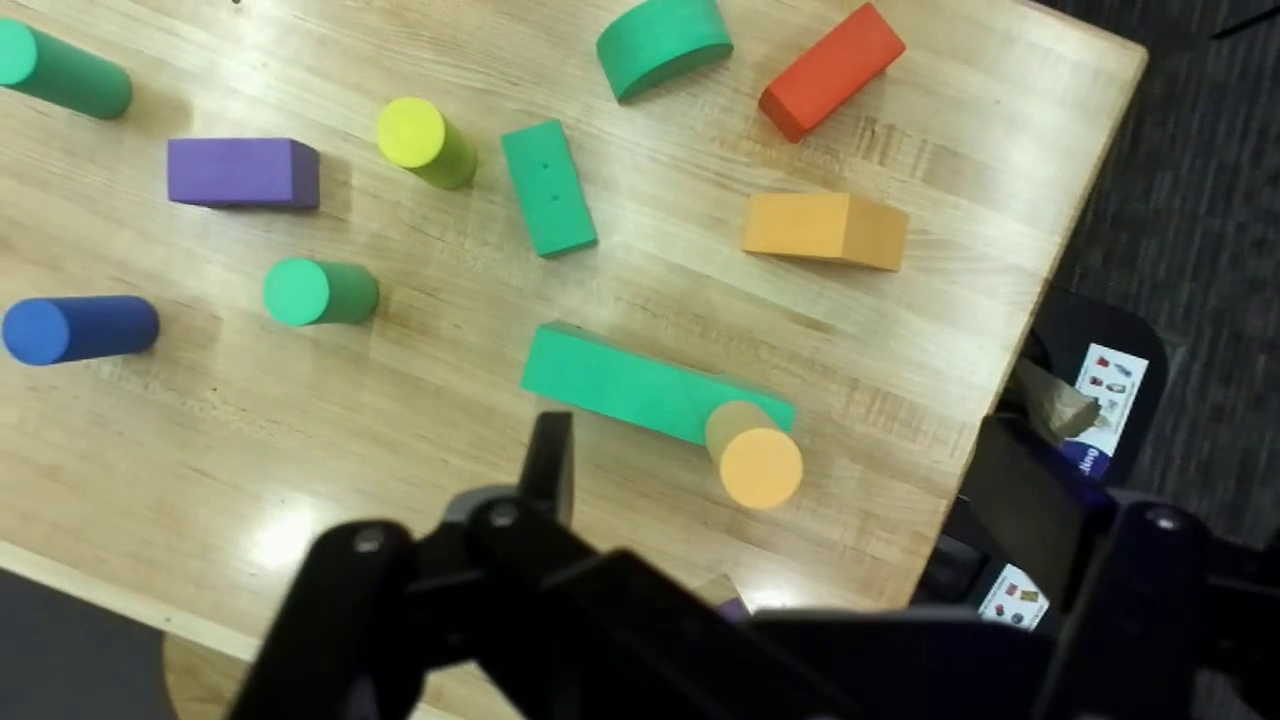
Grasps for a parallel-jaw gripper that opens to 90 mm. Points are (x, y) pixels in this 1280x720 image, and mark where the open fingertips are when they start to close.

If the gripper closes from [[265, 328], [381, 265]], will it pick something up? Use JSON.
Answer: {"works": true}

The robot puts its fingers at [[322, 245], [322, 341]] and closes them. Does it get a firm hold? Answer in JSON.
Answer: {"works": true}

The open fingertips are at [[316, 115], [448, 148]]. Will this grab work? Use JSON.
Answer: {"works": false, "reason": "finger_hits_object"}

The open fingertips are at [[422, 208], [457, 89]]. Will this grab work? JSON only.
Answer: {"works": true}

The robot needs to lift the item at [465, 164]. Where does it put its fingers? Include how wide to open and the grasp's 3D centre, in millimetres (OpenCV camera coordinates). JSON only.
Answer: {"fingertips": [[401, 188], [458, 104]], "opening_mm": 59, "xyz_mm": [-122, -124, 426]}

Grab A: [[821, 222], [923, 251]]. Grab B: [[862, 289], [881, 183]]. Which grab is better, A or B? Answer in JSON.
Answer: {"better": "B", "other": "finger_hits_object"}

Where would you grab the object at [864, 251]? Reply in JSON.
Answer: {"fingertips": [[827, 280], [845, 184]]}

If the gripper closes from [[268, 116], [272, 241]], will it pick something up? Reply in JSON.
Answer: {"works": true}

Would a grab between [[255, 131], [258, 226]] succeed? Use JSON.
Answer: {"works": true}

